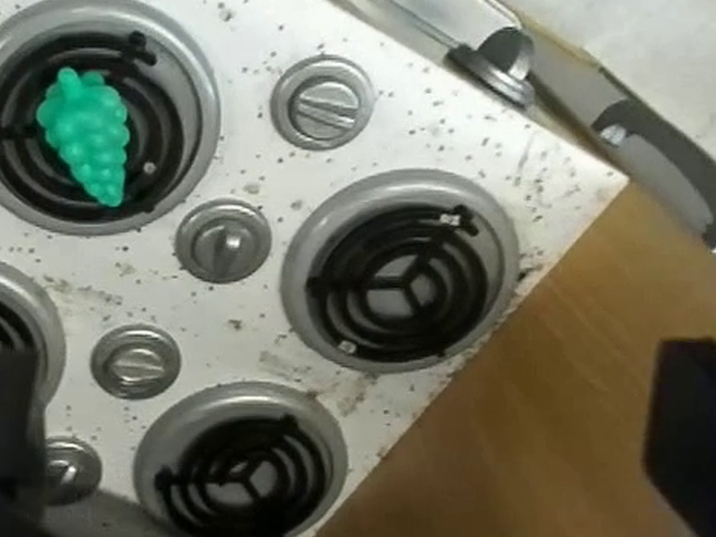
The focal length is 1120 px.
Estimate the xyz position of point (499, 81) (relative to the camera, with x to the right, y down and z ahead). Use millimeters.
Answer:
(75, -102, 635)

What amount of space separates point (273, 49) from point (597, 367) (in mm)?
236

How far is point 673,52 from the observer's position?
4.185 ft

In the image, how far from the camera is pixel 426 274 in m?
0.645

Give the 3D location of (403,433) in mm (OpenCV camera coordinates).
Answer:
(26, 102, 713)

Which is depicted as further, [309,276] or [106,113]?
[309,276]

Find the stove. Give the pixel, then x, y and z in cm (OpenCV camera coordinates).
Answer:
(113,279), at (-13.5, 0.6, 60.9)

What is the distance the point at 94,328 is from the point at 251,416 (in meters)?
0.113

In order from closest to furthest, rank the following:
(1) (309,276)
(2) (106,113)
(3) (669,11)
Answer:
(2) (106,113) → (1) (309,276) → (3) (669,11)

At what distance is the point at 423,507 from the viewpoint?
26.53 inches

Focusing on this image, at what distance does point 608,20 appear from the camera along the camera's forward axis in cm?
123.7

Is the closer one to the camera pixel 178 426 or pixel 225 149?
pixel 225 149

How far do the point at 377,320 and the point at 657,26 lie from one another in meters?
0.728

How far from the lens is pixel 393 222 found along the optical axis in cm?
62.3

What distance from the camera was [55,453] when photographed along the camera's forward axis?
65.6cm

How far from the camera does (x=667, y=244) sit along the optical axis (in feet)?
2.035

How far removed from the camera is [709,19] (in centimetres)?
126.2

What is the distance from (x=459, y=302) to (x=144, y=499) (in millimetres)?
227
